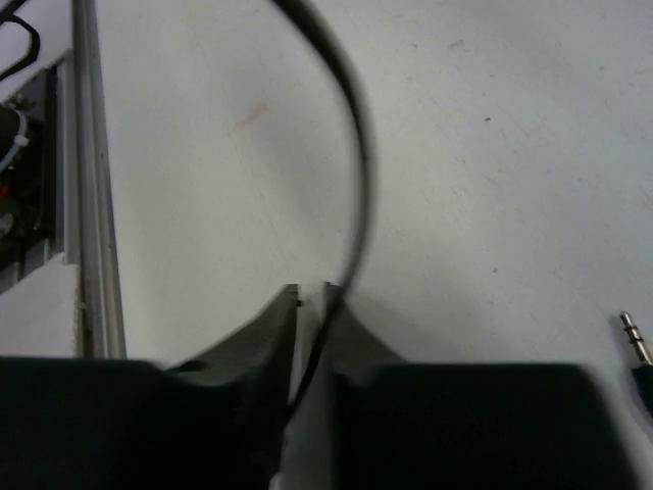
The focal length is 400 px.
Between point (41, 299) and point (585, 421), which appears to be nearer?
point (585, 421)

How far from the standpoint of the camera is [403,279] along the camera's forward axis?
144 mm

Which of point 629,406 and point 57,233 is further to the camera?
point 57,233

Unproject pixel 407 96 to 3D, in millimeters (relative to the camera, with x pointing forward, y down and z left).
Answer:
(173, -67, -35)

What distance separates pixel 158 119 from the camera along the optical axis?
25.6 cm

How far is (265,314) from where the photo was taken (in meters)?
0.111

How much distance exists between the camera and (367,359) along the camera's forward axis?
0.263ft

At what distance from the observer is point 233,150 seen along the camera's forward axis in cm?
21.2

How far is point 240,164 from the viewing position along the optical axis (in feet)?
0.673

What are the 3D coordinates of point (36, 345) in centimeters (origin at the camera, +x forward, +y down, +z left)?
(22.5, 5.4, 16.6)

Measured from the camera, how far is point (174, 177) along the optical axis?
0.226 meters

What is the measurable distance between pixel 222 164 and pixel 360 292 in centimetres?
11.0

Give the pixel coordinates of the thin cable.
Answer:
(364,174)

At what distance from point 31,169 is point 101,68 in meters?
0.102

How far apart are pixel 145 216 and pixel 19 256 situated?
0.121 metres

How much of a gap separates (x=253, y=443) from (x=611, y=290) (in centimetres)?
10.8

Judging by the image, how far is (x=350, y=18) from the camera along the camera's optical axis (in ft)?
0.683
